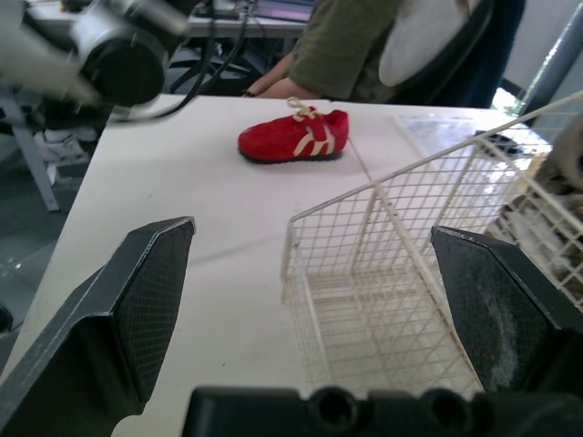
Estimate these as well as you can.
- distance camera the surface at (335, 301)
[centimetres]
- 33.4cm.
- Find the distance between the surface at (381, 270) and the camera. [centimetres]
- 36.0cm.
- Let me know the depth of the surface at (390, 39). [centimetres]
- 78.0cm.
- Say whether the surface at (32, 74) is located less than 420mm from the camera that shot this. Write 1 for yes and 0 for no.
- 1
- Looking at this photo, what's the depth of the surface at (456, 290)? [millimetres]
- 88mm.
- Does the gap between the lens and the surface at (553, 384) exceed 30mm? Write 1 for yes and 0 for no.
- 1
